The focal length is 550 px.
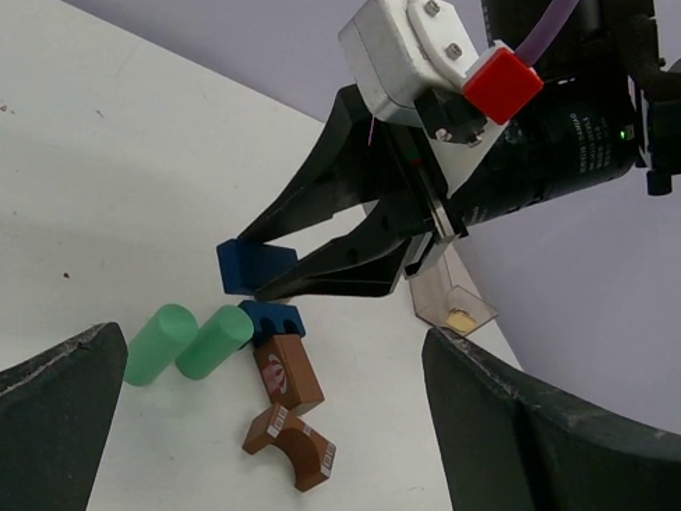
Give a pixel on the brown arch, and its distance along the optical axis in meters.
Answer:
[290,444], 0.399 meters

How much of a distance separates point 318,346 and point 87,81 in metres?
0.34

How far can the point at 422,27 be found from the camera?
0.19 metres

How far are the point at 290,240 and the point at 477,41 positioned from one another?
42.0cm

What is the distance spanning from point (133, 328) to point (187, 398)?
0.06 metres

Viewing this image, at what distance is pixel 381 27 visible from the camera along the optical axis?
7.61 inches

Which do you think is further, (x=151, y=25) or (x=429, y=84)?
(x=151, y=25)

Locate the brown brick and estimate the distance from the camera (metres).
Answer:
(285,372), 0.421 metres

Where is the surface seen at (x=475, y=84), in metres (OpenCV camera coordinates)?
(0.043, -0.054, 0.181)

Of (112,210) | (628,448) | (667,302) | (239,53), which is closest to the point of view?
(628,448)

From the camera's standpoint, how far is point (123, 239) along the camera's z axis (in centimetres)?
42.4

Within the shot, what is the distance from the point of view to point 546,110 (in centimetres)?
27.4

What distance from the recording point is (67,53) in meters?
0.52

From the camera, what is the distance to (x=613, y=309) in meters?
0.80

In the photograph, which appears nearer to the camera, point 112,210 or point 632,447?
point 632,447

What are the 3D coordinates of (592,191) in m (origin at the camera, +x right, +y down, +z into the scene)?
(0.370, -0.093, 0.845)

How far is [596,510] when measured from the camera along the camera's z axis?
6.7 centimetres

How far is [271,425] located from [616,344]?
0.59 meters

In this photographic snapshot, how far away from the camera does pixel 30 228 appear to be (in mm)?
369
